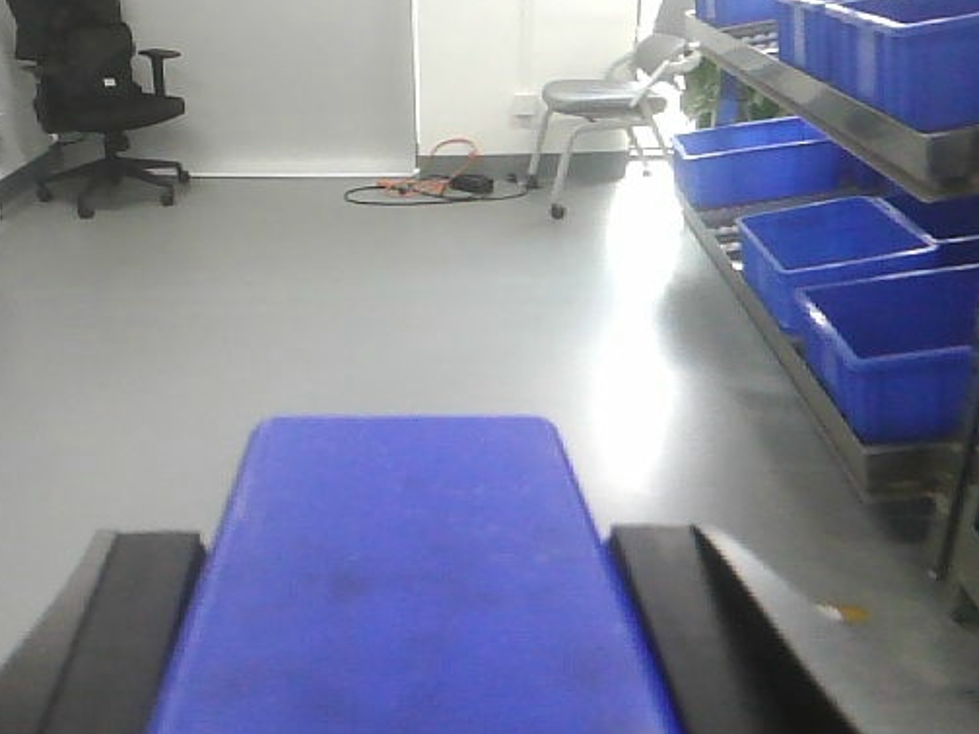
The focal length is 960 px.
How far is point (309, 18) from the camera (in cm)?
389.8
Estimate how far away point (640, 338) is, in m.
2.51
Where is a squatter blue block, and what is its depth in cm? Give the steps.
Position in the image: (412, 649)
Edges: (183, 623), (638, 623)
Apparent span = 638 - 183 = 455 px
Real span ≈ 4.2 cm
Depth = focal length * real span / apparent span = 960 * 4.2 / 455 = 8.9 cm
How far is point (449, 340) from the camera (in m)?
2.54
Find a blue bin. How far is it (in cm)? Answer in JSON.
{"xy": [913, 334], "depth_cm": 184.1}
